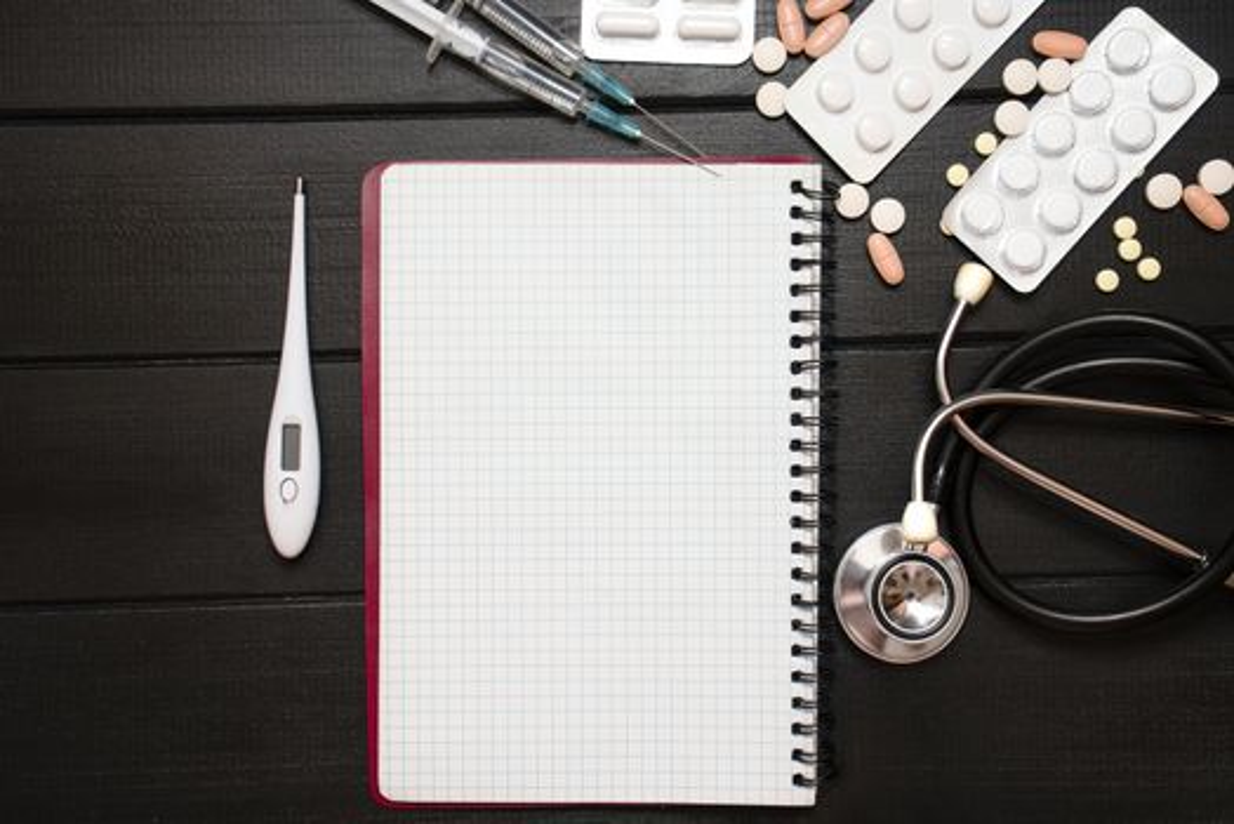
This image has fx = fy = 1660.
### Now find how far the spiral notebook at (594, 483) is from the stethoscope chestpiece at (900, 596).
4.2 inches

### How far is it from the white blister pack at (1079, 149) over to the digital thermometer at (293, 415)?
10.7 inches

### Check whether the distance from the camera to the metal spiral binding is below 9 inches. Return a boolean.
false

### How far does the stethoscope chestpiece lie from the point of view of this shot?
21.0 inches

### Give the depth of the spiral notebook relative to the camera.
21.5 inches

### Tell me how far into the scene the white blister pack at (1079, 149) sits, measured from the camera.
21.5 inches

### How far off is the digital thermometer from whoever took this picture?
21.4 inches

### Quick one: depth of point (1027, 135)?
21.5 inches

